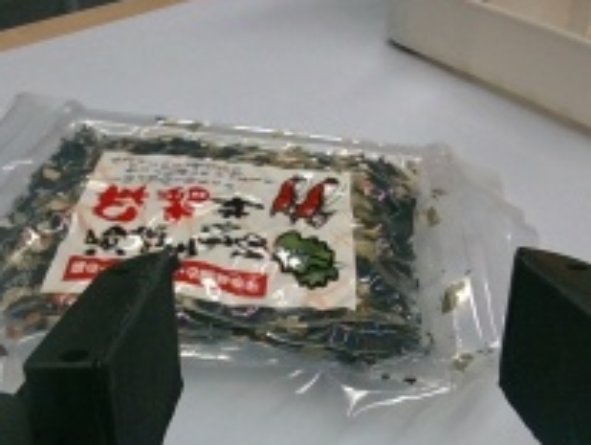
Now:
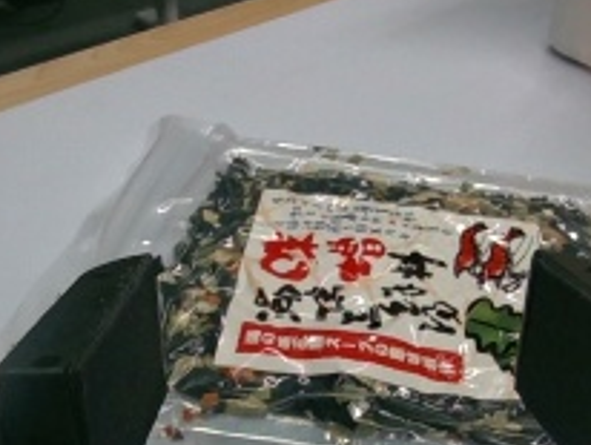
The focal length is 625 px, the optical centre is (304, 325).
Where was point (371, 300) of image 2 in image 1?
[190, 235]
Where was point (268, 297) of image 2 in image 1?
[97, 236]
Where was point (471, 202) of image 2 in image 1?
[295, 159]
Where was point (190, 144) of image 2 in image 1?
[40, 117]
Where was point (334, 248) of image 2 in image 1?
[163, 196]
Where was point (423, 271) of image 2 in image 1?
[241, 211]
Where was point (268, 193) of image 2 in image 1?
[107, 155]
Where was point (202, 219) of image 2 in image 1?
[42, 176]
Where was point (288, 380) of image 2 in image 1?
hidden
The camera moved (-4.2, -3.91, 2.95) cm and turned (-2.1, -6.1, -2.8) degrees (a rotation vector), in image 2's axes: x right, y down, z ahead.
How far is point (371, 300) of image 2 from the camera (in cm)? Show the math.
In image 1: (190, 235)
Lens distortion: small
With the camera's turn undone = (190, 235) rotated by (2.1, 6.1, 2.8) degrees = (262, 209)
Parallax in x = 262 - 371 = -109 px
Pixels from centre = 262 - 304 = -42 px
Depth = (focal length × move right - pixels from centre × move ahead) / parallax = (625 × (-4.2) - (-42) × 2.95) / (-109) = (-2625 - (-123.9)) / (-109) = -2501.1 / (-109) = 22.9 cm
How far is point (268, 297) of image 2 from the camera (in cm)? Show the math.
In image 1: (97, 236)
Lens distortion: small
With the camera's turn undone = (97, 236) rotated by (2.1, 6.1, 2.8) degrees = (173, 207)
Parallax in x = 173 - 268 = -95 px
Pixels from centre = 173 - 304 = -131 px
Depth = (focal length × move right - pixels from centre × move ahead) / parallax = (625 × (-4.2) - (-131) × 2.95) / (-95) = (-2625 - (-386.45)) / (-95) = -2238.55 / (-95) = 23.6 cm
